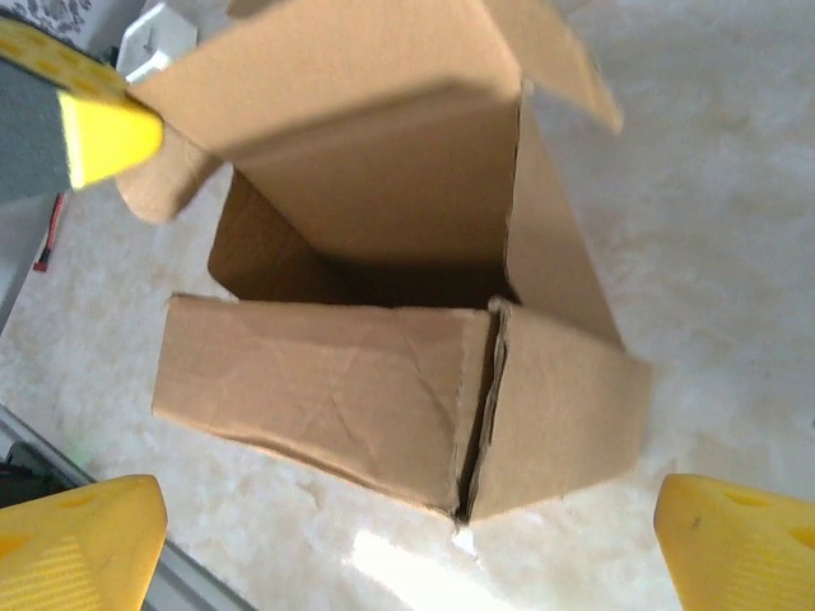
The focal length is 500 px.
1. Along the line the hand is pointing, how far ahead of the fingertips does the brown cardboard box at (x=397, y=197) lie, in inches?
5
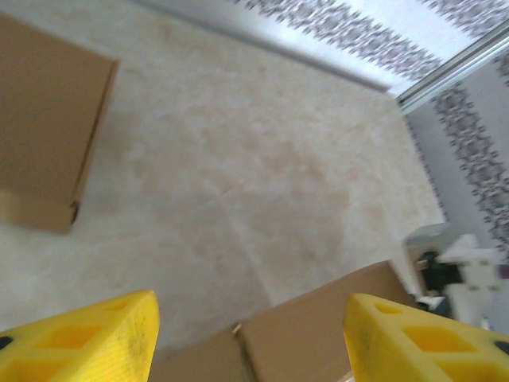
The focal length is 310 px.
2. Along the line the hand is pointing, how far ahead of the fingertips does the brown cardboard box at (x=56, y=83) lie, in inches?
8
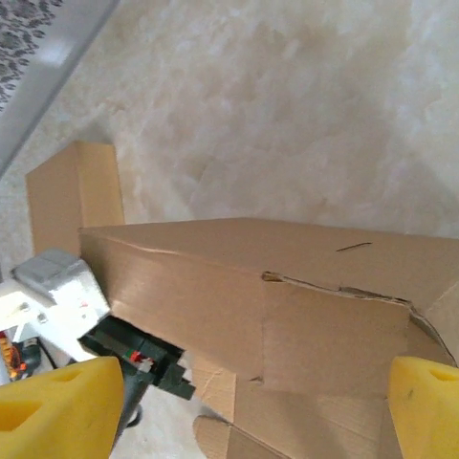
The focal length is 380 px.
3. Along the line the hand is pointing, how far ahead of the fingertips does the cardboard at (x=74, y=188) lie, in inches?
14
